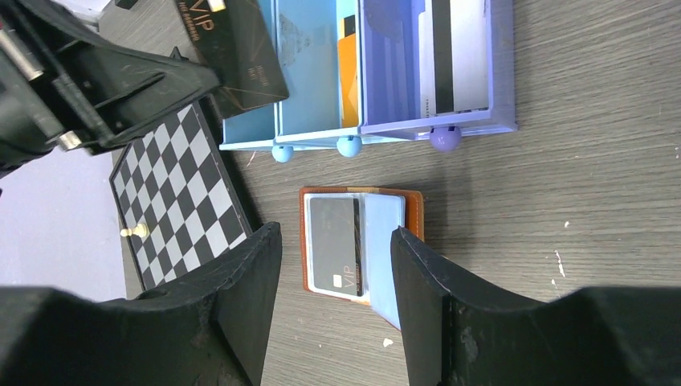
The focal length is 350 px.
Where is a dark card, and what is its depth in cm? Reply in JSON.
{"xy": [334, 240], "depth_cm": 31.1}
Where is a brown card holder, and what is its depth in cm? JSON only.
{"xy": [412, 196], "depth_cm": 23.1}
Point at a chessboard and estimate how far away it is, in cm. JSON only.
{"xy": [176, 195], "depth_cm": 46.7}
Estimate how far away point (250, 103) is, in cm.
24.9
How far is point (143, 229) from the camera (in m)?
0.535
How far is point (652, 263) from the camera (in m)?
0.188
